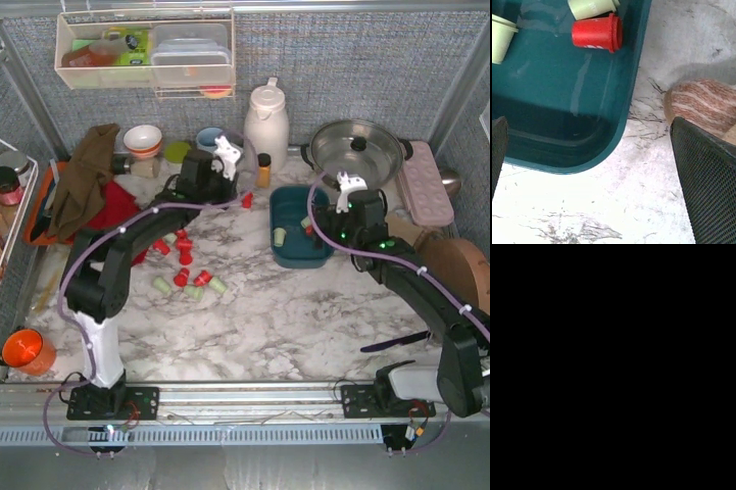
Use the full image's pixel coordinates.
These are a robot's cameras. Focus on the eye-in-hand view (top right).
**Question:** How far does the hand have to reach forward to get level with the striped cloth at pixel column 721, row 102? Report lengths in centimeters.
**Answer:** Looks like 7 cm.

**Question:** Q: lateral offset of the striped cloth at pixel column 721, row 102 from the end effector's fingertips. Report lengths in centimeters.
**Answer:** 12 cm right, roughly.

